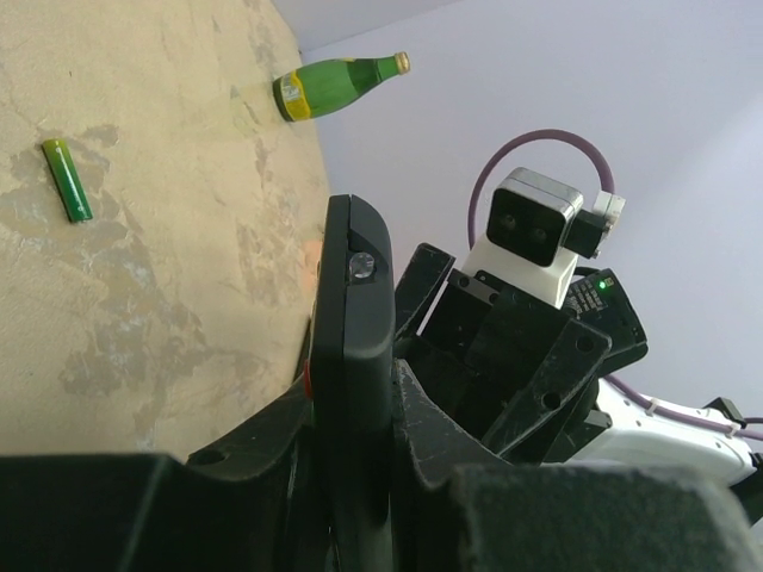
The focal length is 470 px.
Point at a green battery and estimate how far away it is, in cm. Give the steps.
Location: (54, 148)
Edges: (52, 139), (82, 221)
Size in the image = sqrt((82 - 52)**2 + (221 - 139)**2) = 87 px
Real size ~ 4.3 cm
Depth = focal length * real size / size in the image = 470 * 4.3 / 87 = 23.2 cm
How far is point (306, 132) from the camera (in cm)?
75.6
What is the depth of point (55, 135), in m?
0.248
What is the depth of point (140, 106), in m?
0.328
